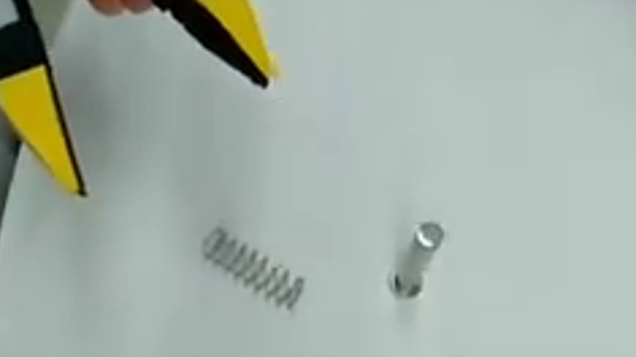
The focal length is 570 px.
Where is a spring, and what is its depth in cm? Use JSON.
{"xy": [236, 255], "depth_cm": 28.1}
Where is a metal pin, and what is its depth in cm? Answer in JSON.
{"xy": [428, 239], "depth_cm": 22.9}
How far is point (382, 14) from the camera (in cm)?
35.8
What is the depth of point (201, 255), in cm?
28.1
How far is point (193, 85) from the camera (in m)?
0.32
